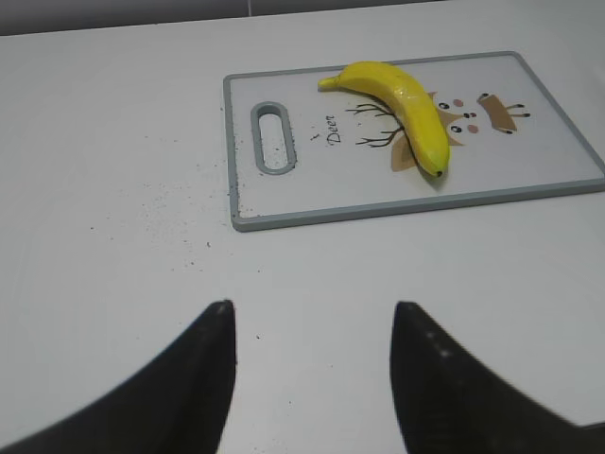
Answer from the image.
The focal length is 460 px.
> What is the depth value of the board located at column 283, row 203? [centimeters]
43.2
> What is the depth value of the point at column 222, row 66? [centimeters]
57.6
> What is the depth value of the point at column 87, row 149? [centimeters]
49.2
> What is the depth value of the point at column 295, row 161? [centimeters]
46.4
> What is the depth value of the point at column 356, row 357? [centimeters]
34.2
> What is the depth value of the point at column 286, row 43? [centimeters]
60.3
